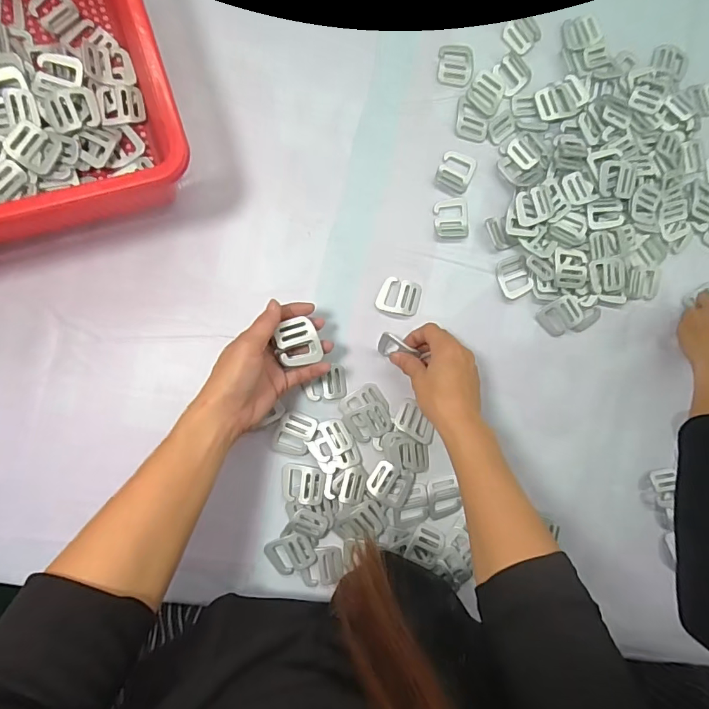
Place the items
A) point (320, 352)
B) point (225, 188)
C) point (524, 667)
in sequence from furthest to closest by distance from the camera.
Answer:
point (225, 188) > point (320, 352) > point (524, 667)

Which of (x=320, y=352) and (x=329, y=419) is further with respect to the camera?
(x=329, y=419)

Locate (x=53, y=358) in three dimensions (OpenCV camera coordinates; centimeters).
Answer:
(-30.4, 0.4, 45.9)

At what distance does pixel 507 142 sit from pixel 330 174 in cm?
21.1

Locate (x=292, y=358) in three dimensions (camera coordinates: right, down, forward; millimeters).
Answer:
(-58, 4, 429)

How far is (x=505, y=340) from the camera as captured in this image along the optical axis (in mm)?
534

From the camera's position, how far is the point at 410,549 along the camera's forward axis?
49.4 centimetres

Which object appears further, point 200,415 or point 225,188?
point 225,188

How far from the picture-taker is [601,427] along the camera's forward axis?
1.813ft

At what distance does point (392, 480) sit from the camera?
1.607 ft

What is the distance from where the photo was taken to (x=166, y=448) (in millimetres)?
339

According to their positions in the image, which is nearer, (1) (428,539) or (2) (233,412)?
(2) (233,412)

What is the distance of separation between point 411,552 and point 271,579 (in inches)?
5.98

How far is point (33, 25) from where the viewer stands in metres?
0.459

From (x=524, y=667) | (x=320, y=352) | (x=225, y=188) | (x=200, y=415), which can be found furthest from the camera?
(x=225, y=188)

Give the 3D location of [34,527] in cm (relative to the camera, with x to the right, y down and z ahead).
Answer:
(-31.6, 17.1, 44.9)

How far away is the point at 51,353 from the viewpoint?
18.05 inches

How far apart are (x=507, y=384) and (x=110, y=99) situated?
1.726 ft

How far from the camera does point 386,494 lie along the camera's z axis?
0.489 metres

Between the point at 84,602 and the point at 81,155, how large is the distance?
405 mm

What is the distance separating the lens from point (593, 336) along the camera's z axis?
0.544 metres

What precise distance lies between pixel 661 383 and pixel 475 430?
0.321 m

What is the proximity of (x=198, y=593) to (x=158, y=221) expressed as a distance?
387 mm
